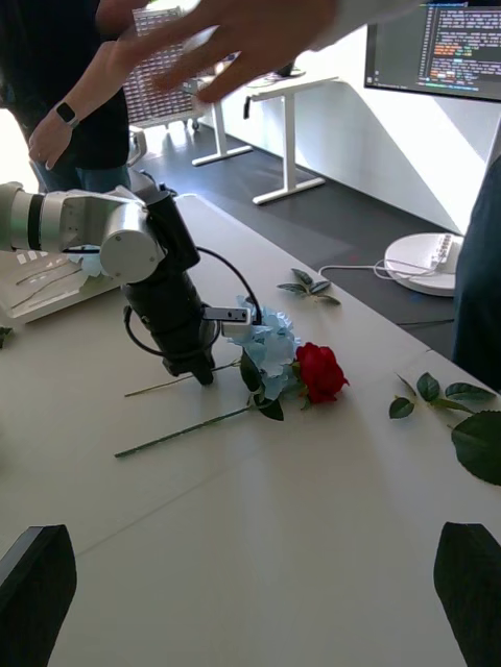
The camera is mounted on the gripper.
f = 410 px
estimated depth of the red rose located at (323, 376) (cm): 56.8
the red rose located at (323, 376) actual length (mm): 88
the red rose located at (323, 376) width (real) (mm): 56
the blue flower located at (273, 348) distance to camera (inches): 22.4
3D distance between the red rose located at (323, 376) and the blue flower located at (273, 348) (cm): 7.8
